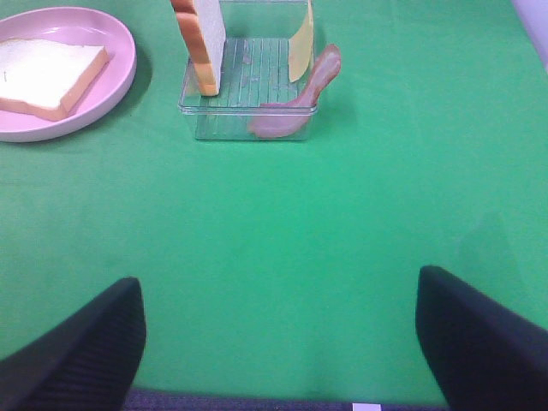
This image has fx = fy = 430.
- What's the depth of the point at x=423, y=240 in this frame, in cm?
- 36.3 centimetres
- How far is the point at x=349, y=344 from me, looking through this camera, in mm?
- 315 millimetres
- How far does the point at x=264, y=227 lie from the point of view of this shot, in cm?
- 37.3 centimetres
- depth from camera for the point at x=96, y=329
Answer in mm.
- 91 millimetres
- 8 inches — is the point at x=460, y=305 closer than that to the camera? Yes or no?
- yes
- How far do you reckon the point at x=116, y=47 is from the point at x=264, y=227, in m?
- 0.298 metres
